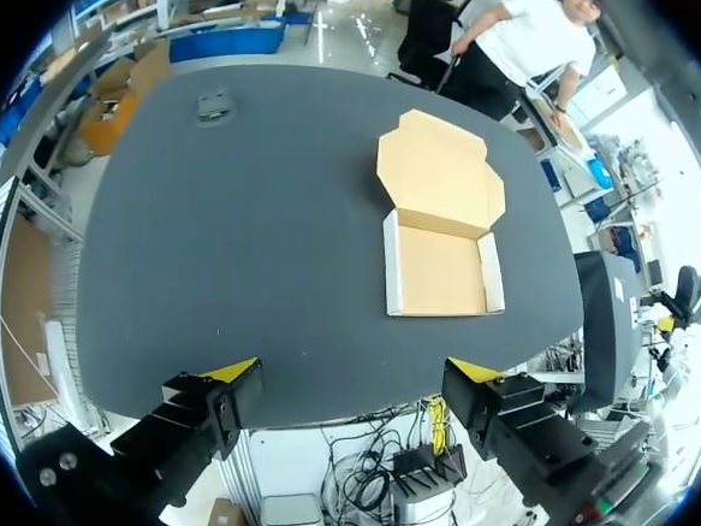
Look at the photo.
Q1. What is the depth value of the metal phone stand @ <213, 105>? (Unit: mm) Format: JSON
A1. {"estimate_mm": 357}

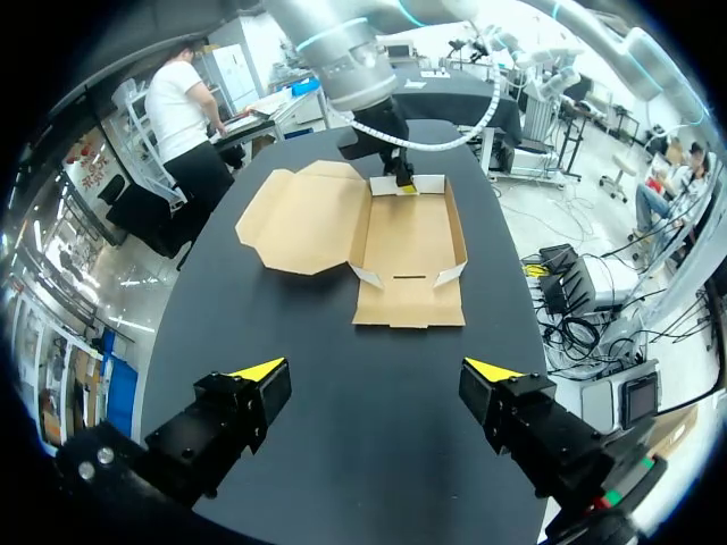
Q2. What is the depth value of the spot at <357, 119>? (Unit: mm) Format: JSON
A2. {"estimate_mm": 283}

